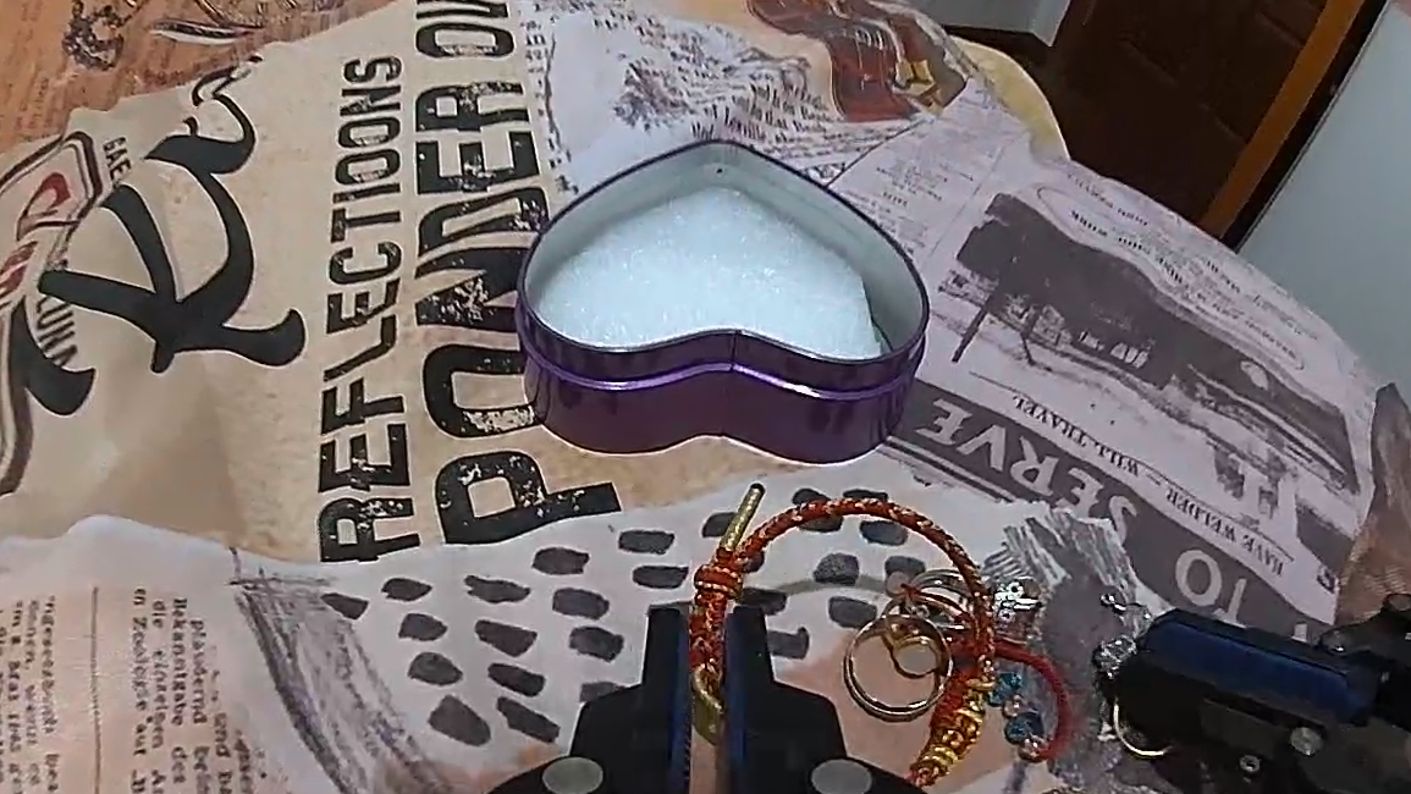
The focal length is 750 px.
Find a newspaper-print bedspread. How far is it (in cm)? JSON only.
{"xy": [230, 545], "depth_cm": 13.3}
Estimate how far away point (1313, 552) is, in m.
0.172
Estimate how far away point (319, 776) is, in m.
0.104
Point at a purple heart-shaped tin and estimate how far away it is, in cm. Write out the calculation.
Location: (759, 391)
Endpoints: (519, 290), (927, 309)
Apparent size = √((927 - 519)² + (309 - 290)²) = 408 px
Real size ≈ 10.1 cm
Depth = focal length × real size / apparent size = 750 × 10.1 / 408 = 18.6 cm
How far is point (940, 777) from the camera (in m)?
0.133
